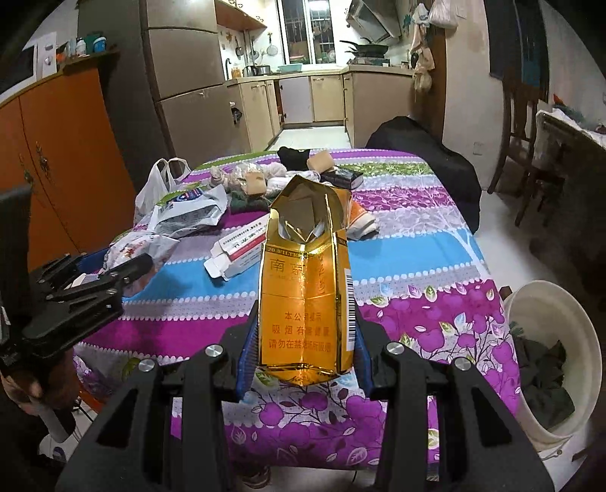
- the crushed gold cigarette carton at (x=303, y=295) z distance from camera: 113 mm
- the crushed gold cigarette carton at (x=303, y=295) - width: 44 mm
